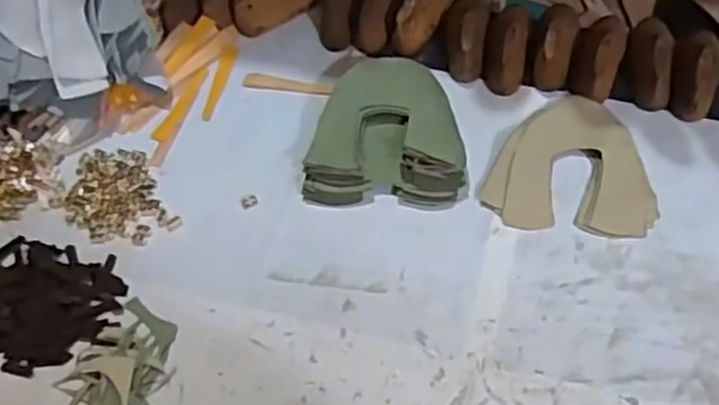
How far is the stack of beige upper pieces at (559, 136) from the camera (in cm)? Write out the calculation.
Endpoints: (478, 197), (656, 198)
Physical span ~ 19.2 cm
Span in pixels = sqrt((656 - 478)**2 + (198 - 197)**2) = 178 px
Focal length ~ 720 px
Depth = focal length * physical span / span in pixels = 720 * 19.2 / 178 = 77.7 cm
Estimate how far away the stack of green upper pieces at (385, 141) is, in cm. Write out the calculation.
Endpoints: (303, 161), (467, 162)
Physical span ~ 18.1 cm
Span in pixels = sqrt((467 - 303)**2 + (162 - 161)**2) = 164 px
Depth = focal length * physical span / span in pixels = 720 * 18.1 / 164 = 79.5 cm
